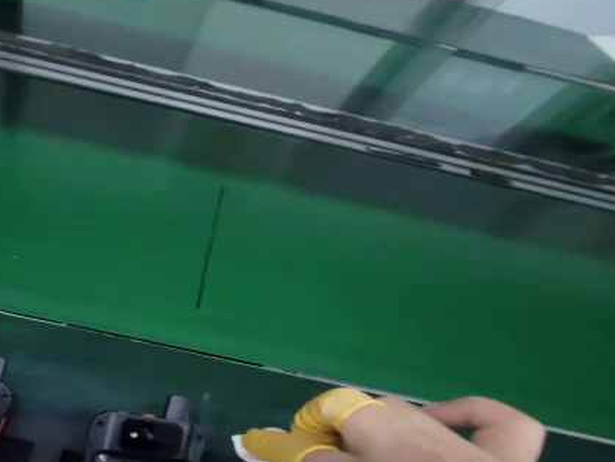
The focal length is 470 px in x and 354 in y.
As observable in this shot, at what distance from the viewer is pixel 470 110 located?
7.774 ft

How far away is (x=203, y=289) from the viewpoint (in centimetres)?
39.5

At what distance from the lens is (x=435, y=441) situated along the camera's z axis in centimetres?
18.3

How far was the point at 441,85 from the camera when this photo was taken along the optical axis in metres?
2.512

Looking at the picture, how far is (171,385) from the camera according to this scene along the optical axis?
0.973 ft

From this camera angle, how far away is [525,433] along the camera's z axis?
199 millimetres

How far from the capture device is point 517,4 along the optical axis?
1.968 meters

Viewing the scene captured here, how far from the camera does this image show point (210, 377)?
320 mm
